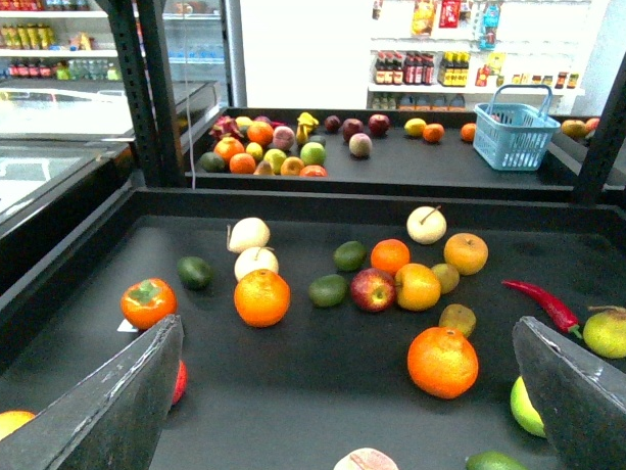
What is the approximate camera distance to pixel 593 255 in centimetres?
92.4

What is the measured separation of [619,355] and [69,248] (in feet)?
3.326

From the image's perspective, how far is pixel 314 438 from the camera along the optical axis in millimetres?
543

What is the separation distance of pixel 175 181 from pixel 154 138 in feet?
0.422

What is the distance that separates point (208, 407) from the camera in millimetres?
584

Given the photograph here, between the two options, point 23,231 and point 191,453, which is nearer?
point 191,453

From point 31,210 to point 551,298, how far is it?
1.059 metres

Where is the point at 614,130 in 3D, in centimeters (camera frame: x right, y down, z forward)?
(70.9, -24.7, 95.4)

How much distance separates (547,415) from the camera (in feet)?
0.288

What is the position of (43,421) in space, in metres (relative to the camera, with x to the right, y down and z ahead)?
(-0.043, 0.030, 0.064)

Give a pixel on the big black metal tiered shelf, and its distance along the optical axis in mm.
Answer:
(322, 348), 681 mm

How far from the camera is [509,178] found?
1.439 metres

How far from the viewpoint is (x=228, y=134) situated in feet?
5.242

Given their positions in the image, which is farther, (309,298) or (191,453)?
(309,298)

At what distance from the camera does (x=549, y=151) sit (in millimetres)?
1490

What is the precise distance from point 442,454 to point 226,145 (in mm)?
1152

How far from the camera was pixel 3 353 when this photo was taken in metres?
0.636
